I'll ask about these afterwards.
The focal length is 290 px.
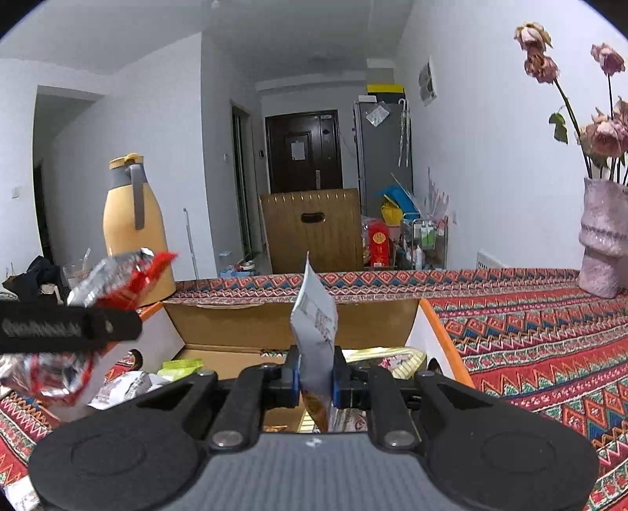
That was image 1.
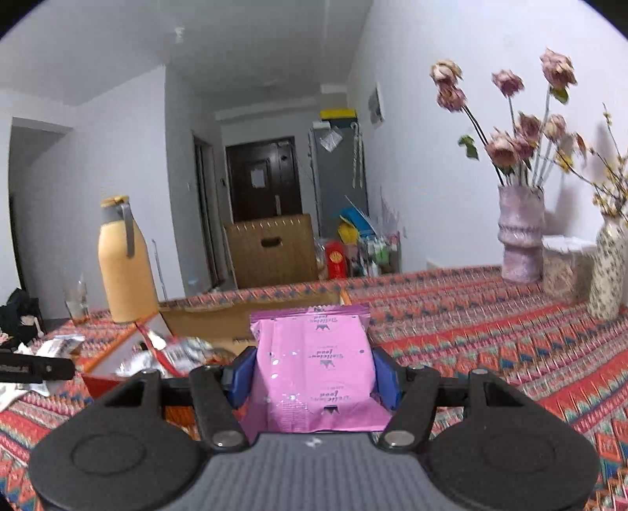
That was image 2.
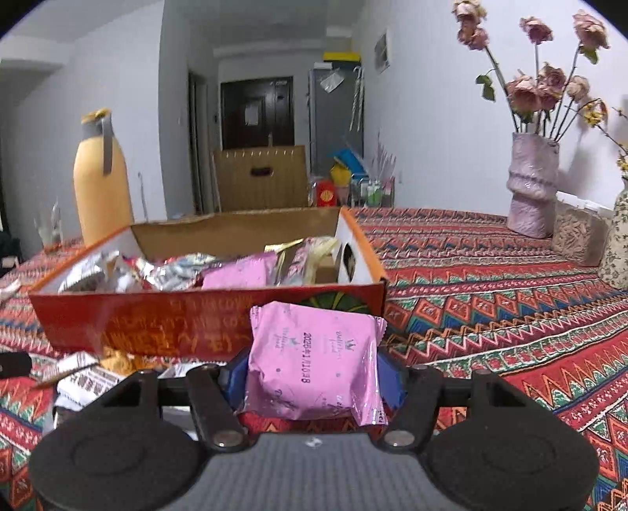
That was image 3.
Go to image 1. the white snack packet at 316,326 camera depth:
0.4 feet
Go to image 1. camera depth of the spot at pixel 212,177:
8.8 feet
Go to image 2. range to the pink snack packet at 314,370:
0.4 feet
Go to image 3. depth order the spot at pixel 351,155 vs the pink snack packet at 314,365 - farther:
the spot at pixel 351,155
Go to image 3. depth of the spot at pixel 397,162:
6.1 feet
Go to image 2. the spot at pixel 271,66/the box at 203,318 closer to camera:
the box at 203,318
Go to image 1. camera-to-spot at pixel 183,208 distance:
8.6 feet
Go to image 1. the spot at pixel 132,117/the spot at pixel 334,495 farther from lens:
the spot at pixel 132,117
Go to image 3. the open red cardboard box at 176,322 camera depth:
0.6 feet
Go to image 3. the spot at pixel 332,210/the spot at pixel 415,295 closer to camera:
the spot at pixel 415,295
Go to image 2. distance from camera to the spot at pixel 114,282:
1.9 feet
